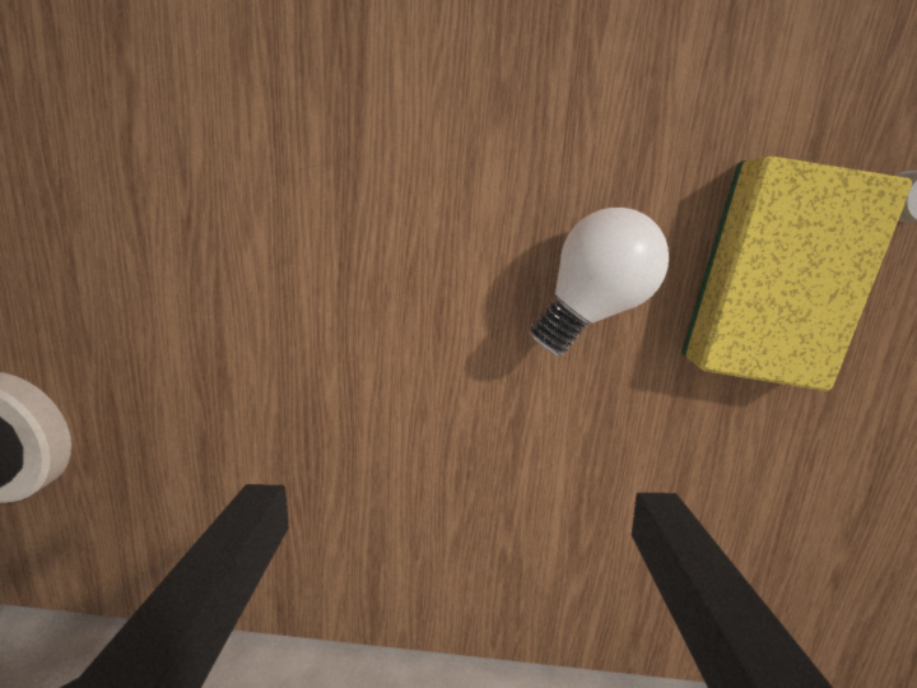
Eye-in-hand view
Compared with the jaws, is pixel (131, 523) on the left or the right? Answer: Pretty sure it's left.
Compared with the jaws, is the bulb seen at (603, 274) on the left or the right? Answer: Pretty sure it's right.
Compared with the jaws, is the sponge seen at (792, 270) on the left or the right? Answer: Pretty sure it's right.
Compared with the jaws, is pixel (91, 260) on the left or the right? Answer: Pretty sure it's left.
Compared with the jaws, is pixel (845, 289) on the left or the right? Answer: Pretty sure it's right.
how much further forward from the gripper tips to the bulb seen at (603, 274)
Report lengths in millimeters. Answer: About 155 mm.
